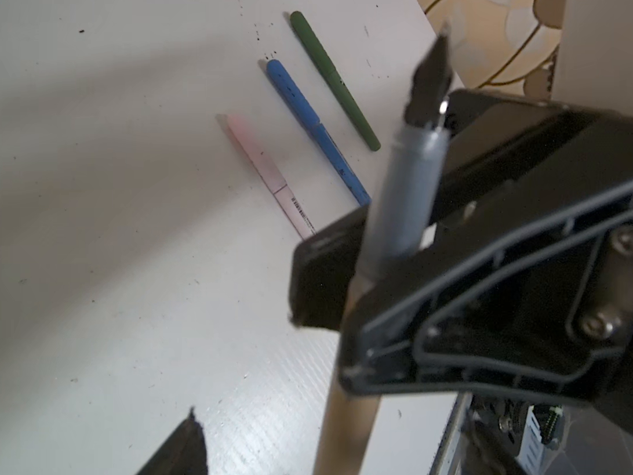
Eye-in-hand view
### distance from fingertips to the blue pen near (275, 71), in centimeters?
27.6

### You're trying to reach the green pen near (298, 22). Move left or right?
left

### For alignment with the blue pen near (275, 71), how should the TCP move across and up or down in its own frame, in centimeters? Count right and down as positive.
(-4.4, -4.9)

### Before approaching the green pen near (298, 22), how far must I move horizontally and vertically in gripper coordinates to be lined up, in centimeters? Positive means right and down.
(-2.8, -8.0)

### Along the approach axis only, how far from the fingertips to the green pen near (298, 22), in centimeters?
32.7

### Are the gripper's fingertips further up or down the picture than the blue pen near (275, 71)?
down

